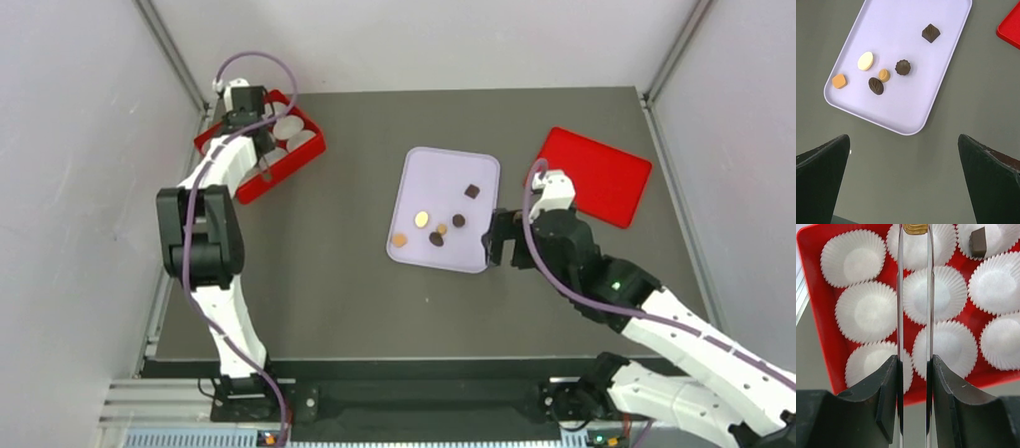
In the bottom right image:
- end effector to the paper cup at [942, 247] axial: 12.7 cm
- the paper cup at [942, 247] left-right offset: 3.0 cm to the right
